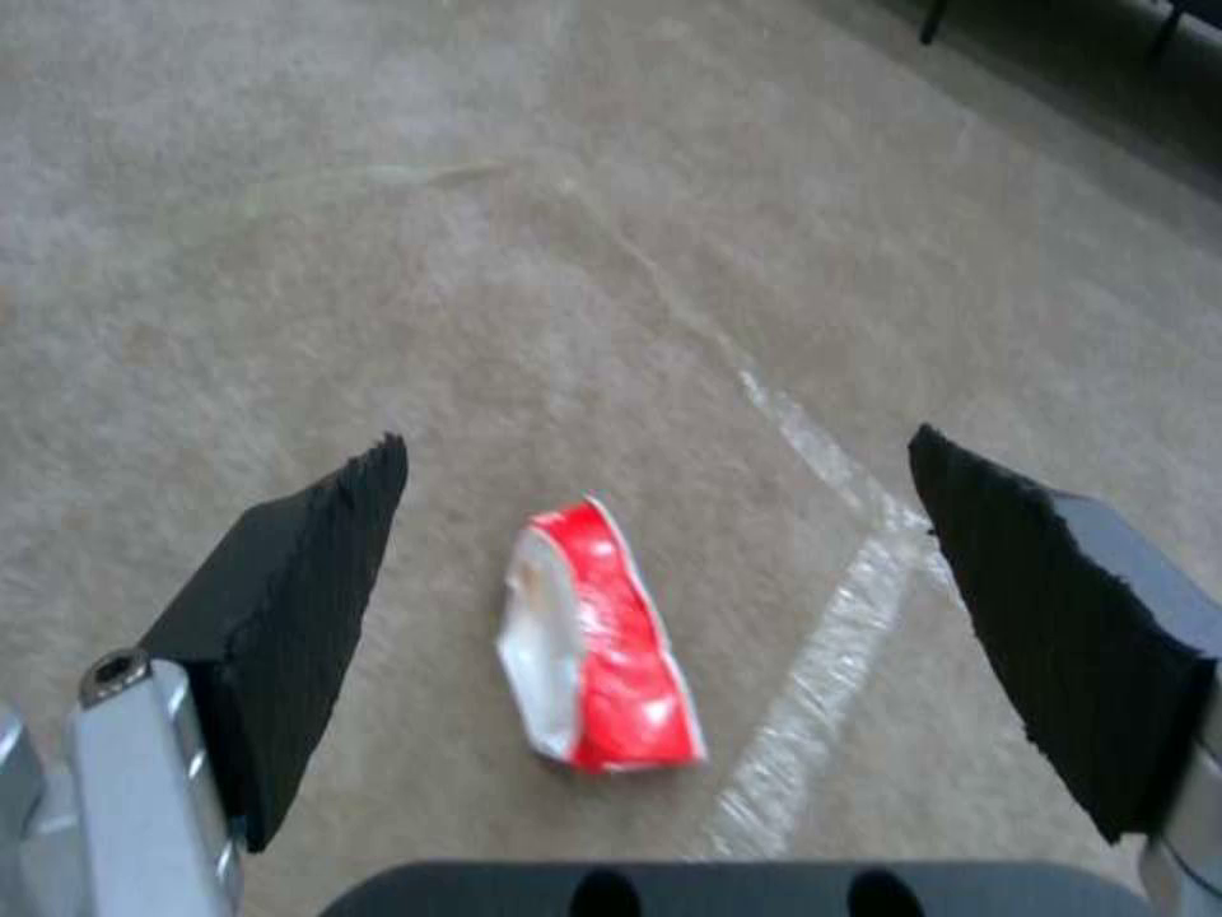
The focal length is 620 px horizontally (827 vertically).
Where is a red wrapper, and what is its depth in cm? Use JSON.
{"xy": [598, 643], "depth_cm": 35.7}
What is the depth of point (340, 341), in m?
0.519
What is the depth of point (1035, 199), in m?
0.972
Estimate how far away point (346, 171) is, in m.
0.647
